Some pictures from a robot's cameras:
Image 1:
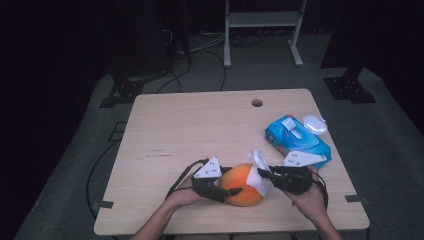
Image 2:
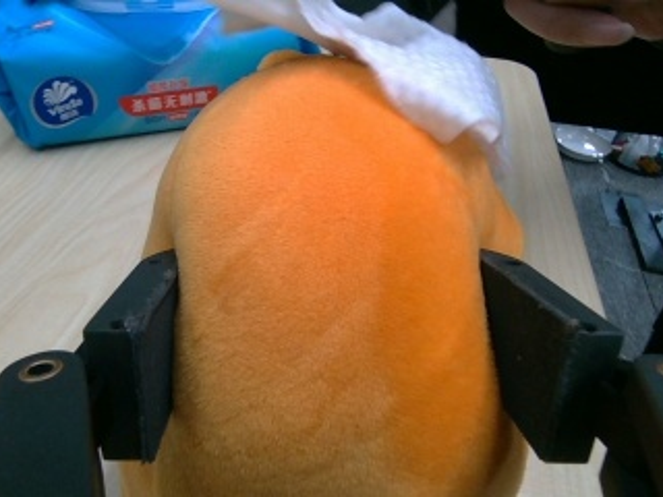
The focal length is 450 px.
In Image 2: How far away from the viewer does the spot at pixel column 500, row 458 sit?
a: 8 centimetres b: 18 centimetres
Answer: a
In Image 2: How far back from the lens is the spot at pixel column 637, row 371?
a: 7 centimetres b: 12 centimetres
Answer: a
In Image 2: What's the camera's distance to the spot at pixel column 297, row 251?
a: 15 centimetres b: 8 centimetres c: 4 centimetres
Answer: b
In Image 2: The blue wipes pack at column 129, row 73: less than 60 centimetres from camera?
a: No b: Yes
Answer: b
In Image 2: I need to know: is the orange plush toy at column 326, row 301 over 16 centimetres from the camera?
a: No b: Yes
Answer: a
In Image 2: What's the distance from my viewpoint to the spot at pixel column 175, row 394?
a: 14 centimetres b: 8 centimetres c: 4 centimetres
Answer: b
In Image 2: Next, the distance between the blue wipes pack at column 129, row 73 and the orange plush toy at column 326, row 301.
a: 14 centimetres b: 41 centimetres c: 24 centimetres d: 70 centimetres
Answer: c
